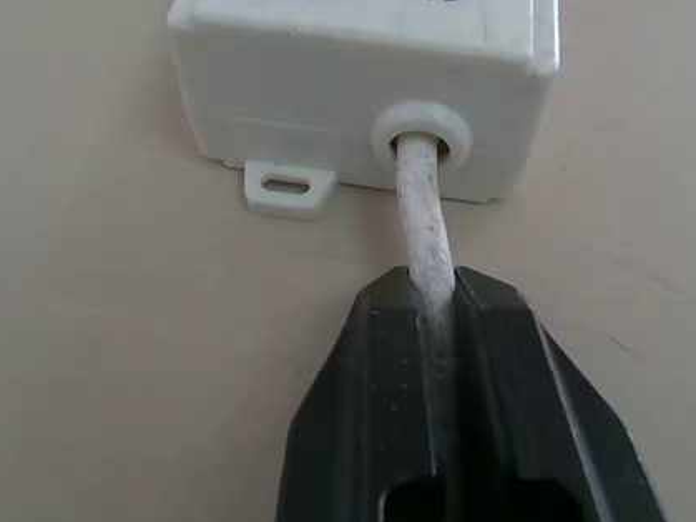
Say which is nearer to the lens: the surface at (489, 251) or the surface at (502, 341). The surface at (502, 341).
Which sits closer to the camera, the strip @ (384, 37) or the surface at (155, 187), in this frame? The strip @ (384, 37).
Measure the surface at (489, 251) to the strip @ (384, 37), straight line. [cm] 4.1 centimeters.
